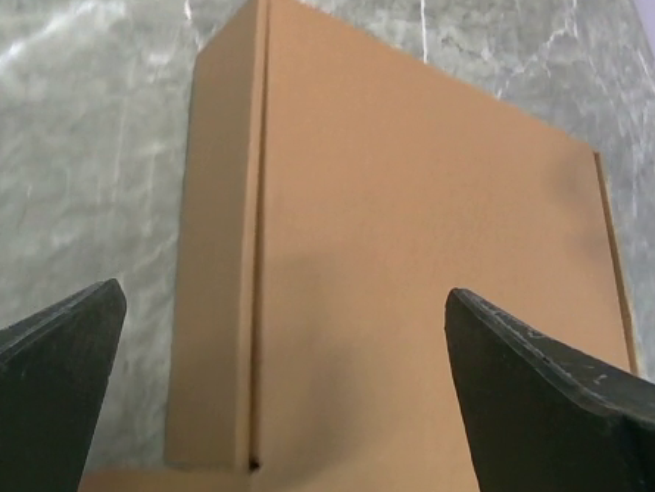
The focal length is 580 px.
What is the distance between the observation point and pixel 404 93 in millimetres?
266

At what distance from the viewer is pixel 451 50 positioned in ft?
1.353

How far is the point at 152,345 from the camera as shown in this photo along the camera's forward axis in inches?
9.16

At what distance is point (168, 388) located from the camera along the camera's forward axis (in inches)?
9.16

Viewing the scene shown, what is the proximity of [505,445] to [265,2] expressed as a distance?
190mm

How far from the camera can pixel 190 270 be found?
23.3 centimetres

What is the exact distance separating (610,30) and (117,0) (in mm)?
534

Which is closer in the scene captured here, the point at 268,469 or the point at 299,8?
the point at 268,469

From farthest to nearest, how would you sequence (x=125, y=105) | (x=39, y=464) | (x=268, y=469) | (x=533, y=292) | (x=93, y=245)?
(x=533, y=292) → (x=125, y=105) → (x=93, y=245) → (x=268, y=469) → (x=39, y=464)

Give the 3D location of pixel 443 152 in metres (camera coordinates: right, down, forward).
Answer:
(0.055, -0.044, 0.274)

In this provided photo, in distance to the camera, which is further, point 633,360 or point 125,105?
point 633,360

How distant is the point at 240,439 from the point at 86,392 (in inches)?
2.67

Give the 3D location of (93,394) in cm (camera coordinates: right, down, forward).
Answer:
(-5.3, 3.4, 13.0)

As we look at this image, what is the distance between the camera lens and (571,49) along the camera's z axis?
21.01 inches

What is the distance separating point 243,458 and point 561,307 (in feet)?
0.659

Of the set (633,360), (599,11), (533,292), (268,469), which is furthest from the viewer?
(599,11)

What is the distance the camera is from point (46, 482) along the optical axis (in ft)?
0.350

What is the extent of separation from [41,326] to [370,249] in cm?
14.1

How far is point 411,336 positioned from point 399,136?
8.8 centimetres

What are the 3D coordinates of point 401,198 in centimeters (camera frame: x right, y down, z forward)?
(3.1, -2.1, 24.7)

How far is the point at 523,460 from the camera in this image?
0.321ft

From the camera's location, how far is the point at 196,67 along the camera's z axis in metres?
0.273

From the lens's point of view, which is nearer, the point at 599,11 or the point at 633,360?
the point at 633,360
